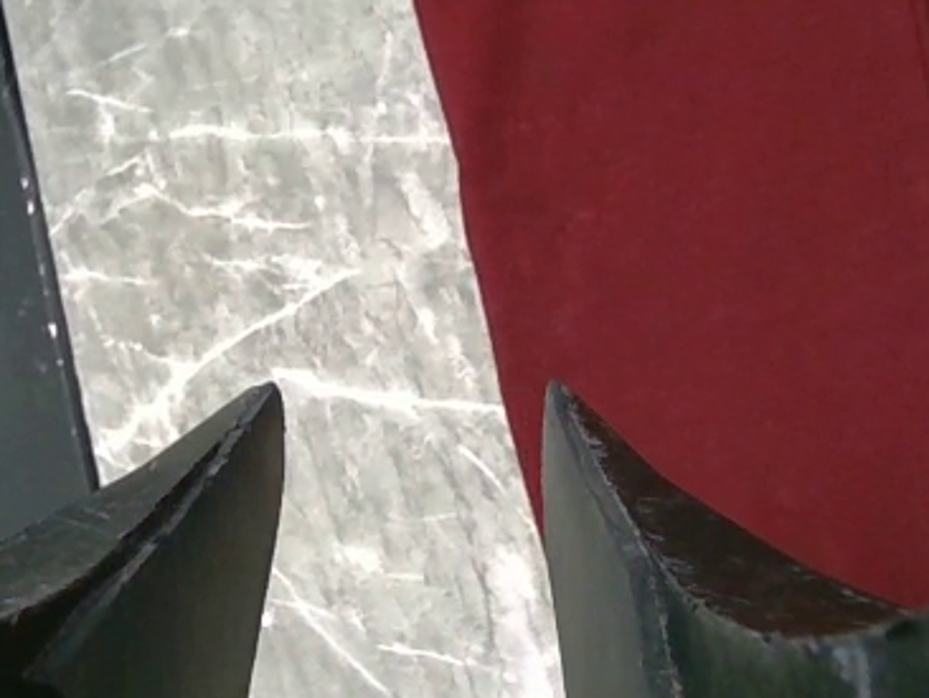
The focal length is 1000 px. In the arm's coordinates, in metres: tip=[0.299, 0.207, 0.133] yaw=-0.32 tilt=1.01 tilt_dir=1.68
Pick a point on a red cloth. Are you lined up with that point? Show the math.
Red cloth: pixel (826, 3)
Spot straight below the gripper: (693, 367)
Error right in the picture ≈ 0.032 m
Error up in the picture ≈ 0.084 m
Picture right, in the arm's axes = (cos(yaw), sin(yaw)) = (cos(-0.32), sin(-0.32)) = (0.949, -0.315)
Picture up, in the arm's axes = (-sin(yaw), cos(yaw)) = (0.315, 0.949)
Move = error right × picture right + error up × picture up = 0.032 × (0.949, -0.315) + 0.084 × (0.315, 0.949) = (0.057, 0.070) m
New position = tip + move = (0.299, 0.207) + (0.057, 0.070) = (0.356, 0.277) m
Length of the move = √(0.057² + 0.070²) = 0.090 m
Lined up (within 0.02 m)? 0.090 ≥ 0.02, so no
